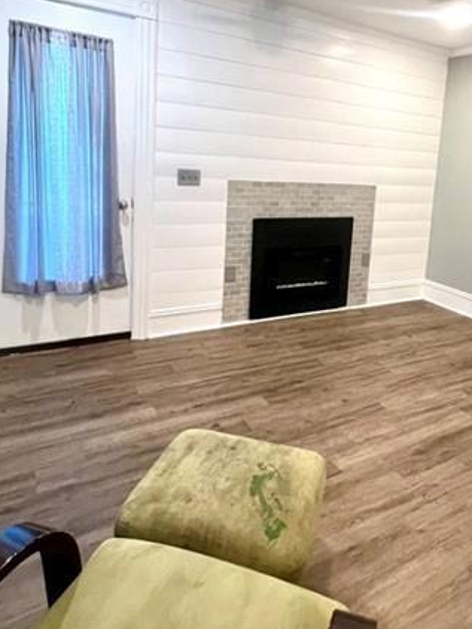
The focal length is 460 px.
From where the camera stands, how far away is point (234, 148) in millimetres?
3406

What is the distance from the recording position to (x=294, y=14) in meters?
3.22

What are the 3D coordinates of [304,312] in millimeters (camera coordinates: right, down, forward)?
(640, -54, 4134)

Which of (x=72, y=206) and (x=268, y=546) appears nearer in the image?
(x=268, y=546)

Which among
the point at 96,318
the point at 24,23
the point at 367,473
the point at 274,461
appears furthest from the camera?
the point at 96,318

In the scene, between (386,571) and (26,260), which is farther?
(26,260)

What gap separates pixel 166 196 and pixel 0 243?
105 cm

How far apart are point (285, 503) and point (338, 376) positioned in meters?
1.67

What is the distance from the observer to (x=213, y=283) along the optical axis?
12.1 feet

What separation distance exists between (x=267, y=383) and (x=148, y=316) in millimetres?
1100

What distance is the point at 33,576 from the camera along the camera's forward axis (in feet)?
5.96

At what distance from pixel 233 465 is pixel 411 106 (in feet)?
12.4

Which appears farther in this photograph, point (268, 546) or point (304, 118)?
point (304, 118)

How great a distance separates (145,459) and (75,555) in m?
1.08

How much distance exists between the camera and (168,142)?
3.20 metres

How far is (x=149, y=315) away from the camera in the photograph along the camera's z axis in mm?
3551

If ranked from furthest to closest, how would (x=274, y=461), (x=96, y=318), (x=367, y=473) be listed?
(x=96, y=318)
(x=367, y=473)
(x=274, y=461)

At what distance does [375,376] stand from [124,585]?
222cm

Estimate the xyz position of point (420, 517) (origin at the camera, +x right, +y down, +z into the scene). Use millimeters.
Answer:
(759, 793, 1936)

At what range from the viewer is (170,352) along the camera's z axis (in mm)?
3381

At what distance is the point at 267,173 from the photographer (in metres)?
3.59

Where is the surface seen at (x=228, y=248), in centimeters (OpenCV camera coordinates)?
(-4, -56, 365)

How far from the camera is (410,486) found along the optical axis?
82.5 inches
